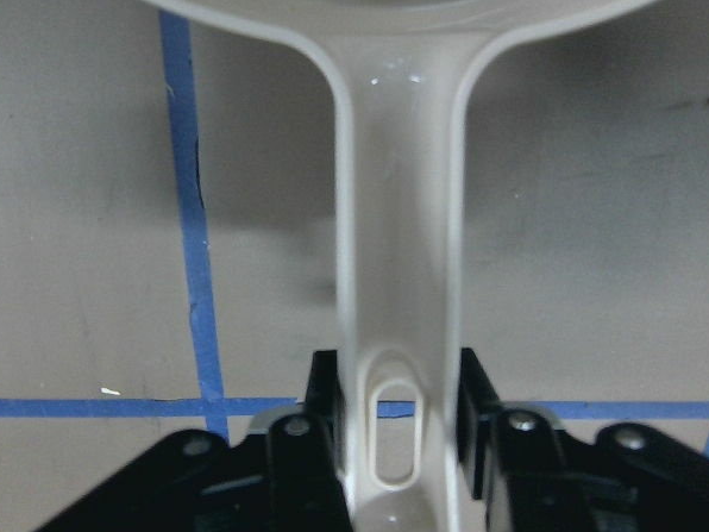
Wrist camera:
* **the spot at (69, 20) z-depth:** 18.6 cm
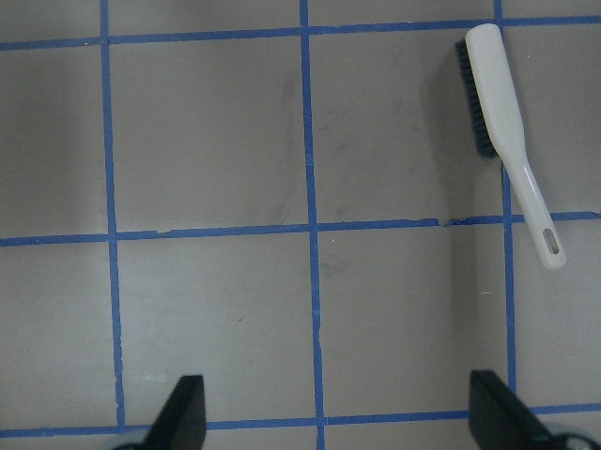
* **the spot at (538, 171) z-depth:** 52.6 cm
